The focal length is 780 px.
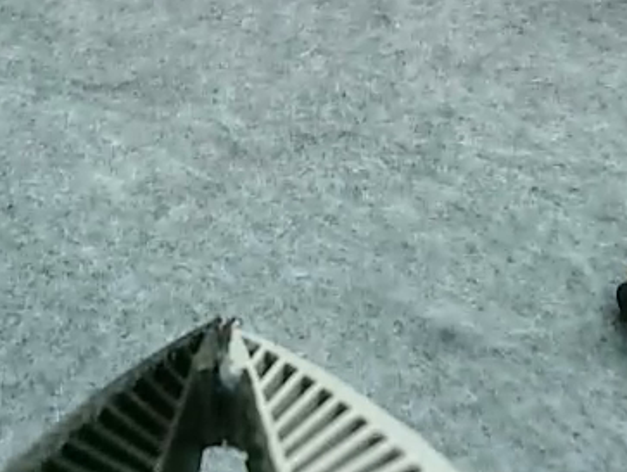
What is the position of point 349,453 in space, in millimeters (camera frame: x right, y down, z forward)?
(5, 27, 99)

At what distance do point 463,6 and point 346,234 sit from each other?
3.44 inches

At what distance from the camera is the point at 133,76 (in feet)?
0.79

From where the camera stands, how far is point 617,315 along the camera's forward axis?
207 millimetres

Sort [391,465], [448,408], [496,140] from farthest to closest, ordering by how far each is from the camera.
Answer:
[496,140], [448,408], [391,465]

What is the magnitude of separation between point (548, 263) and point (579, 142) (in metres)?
0.04

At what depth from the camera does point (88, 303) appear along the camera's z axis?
21.0 cm

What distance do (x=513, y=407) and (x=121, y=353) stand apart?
0.332 ft

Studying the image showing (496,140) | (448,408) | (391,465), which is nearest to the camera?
(391,465)

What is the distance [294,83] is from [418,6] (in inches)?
1.90

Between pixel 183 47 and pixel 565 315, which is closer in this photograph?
pixel 565 315

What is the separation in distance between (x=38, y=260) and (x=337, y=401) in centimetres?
13.6

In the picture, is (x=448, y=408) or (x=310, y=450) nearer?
(x=310, y=450)

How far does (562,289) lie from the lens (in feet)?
0.69

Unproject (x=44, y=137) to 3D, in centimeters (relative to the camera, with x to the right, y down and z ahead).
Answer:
(-8.2, -3.0, 23.1)

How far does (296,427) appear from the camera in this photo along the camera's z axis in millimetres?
105

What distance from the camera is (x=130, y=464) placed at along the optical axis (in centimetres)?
9.8

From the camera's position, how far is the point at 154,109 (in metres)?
0.23

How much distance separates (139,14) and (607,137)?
148 millimetres

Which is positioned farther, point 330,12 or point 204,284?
point 330,12

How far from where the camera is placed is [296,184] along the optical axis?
0.22 meters

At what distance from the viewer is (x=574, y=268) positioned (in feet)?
0.70

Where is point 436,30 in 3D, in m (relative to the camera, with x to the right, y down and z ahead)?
(0.038, -0.064, 0.245)
